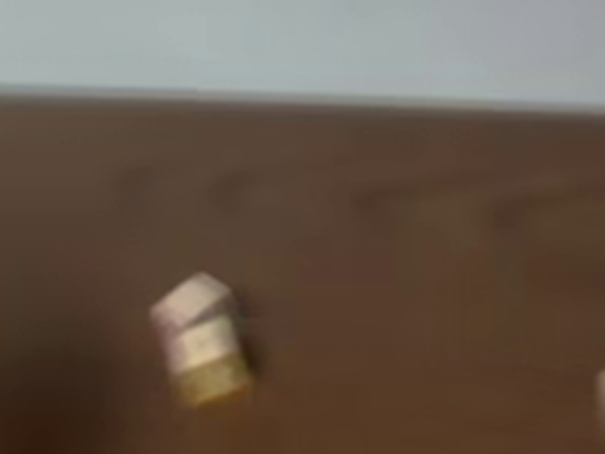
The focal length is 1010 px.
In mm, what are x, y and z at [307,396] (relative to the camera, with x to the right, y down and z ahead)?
(1, 94, 551)

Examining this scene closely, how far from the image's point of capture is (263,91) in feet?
2.540

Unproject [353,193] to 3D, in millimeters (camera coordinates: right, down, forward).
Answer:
(31, -21, 674)

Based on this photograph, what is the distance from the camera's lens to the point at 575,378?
1.687ft

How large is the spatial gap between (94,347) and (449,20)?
0.306 m

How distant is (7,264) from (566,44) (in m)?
0.408

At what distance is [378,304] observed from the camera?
591 millimetres

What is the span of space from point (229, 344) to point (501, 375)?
147 mm

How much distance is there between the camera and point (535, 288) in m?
0.567

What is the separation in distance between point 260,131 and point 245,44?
0.064m

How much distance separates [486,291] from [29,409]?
282 mm

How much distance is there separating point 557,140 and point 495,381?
193mm

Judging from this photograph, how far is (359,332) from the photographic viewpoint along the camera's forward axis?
0.577m

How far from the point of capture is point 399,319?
0.576m

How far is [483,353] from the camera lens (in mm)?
542

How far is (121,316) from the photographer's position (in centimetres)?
64.2

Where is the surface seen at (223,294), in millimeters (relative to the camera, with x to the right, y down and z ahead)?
(-51, 43, 632)

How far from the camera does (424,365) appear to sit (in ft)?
1.788
